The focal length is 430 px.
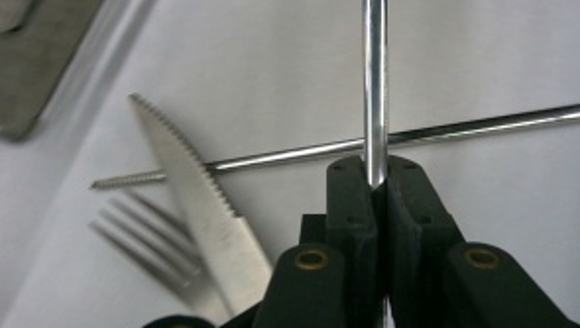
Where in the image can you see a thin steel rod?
(372, 52)

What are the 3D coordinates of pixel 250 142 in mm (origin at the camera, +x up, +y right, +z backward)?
(9, -16, -182)

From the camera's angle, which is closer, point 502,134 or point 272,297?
point 272,297

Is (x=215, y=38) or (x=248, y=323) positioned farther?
(x=215, y=38)

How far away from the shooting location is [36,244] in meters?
0.185

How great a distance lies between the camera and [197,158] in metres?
0.170

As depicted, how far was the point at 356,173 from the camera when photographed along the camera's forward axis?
0.322 ft

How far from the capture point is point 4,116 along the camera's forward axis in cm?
18.7

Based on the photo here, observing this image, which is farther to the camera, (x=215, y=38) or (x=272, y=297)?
(x=215, y=38)

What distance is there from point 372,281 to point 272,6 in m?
0.158

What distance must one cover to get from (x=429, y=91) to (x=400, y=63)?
0.059 ft

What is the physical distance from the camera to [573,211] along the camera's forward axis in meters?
0.148

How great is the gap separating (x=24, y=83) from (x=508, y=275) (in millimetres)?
198

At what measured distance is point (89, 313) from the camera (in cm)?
17.2

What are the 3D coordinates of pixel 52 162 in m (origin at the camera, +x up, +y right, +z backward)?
(0.001, -0.102, -0.196)

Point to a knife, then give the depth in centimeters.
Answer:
(199, 211), 16.3 centimeters

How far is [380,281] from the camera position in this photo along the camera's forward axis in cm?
8.8

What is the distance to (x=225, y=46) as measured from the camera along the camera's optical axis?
199 mm

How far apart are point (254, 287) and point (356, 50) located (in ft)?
0.355
